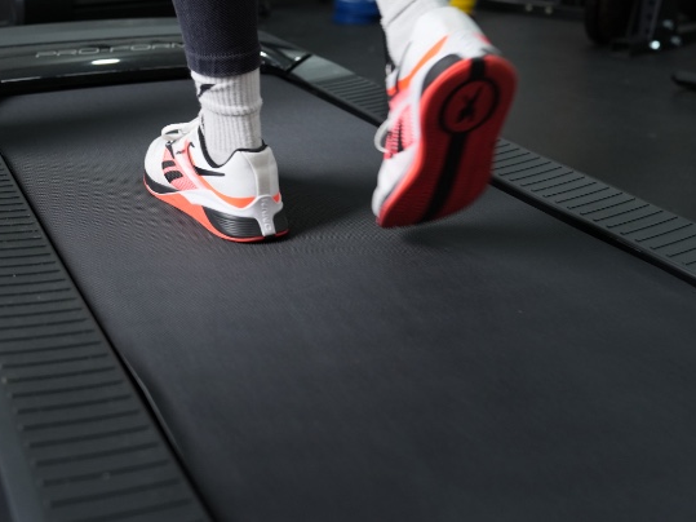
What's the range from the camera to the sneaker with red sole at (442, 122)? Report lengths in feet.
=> Looks like 4.6 feet.
